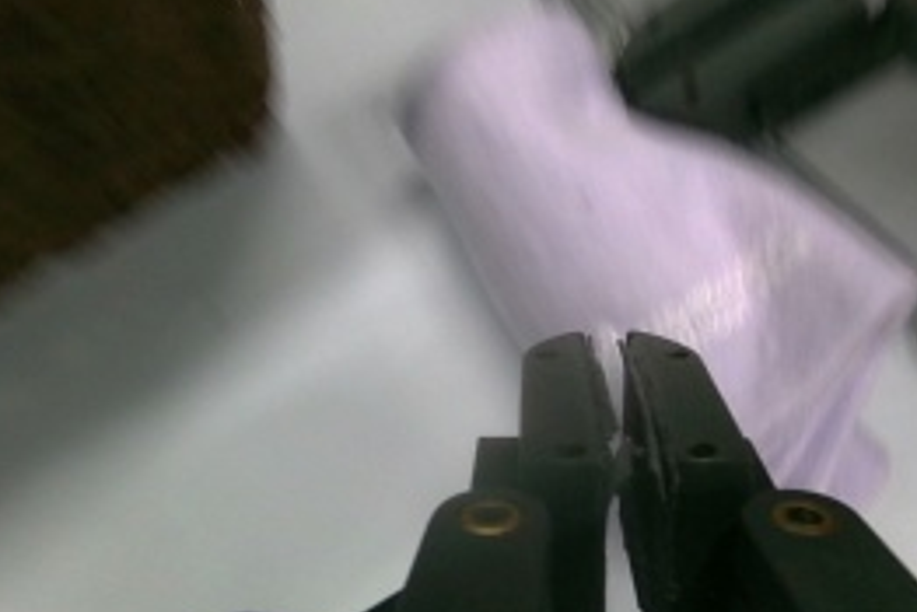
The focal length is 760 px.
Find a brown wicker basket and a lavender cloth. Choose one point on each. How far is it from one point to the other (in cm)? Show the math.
Brown wicker basket: at (29, 64), depth ~ 9.5 cm
Lavender cloth: at (628, 225), depth ~ 10.4 cm
Difference in the image plane ~ 7.9 cm
Depth difference = 10.4 - 9.5 = 0.9 cm
Total distance = sqrt(difference in the image plane**2 + depth difference**2) = sqrt(7.9**2 + 0.9**2) = 8.0 cm
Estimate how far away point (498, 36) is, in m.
0.11
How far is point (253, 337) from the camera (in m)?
0.13
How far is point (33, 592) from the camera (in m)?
0.11
